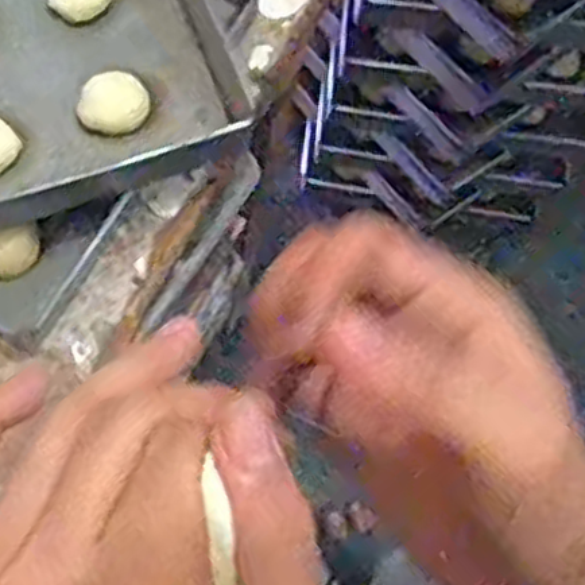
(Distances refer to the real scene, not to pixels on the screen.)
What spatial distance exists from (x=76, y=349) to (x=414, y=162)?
34.16 inches

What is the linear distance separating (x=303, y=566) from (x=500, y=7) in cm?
108.3

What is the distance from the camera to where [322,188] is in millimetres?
1666

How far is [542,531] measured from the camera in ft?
0.90

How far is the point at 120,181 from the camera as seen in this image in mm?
776

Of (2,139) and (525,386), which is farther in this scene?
(2,139)

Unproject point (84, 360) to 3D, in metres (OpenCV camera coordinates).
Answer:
(-0.171, 0.055, 0.763)

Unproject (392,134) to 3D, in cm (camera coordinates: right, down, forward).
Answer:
(15.5, -25.0, 148.1)

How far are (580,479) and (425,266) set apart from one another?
7.5 cm

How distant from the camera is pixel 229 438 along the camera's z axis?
0.22 meters

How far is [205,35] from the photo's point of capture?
2.570ft

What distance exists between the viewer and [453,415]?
258 millimetres

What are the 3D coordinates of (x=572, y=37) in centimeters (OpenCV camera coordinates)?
(36.3, -33.6, 124.6)

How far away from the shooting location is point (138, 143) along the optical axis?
30.85 inches

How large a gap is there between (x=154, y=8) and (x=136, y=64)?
62mm

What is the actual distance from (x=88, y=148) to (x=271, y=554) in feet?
1.98

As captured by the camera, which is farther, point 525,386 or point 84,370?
point 84,370

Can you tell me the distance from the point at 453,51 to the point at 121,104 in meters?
0.66

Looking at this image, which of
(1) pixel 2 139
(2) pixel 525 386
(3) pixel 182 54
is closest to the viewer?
(2) pixel 525 386

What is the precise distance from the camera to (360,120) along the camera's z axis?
1485 mm

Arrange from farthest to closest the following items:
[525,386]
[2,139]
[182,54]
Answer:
[182,54], [2,139], [525,386]

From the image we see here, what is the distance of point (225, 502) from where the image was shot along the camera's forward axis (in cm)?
21.5
